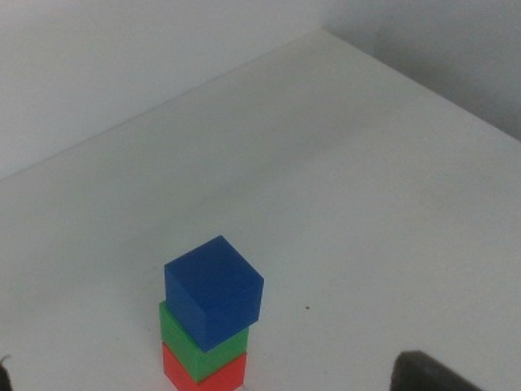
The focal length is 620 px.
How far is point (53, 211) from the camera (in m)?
0.689
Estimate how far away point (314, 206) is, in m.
0.672
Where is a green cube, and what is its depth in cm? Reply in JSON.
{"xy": [202, 363], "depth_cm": 45.9}
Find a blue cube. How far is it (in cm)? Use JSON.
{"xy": [214, 285], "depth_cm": 41.6}
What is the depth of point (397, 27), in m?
0.957
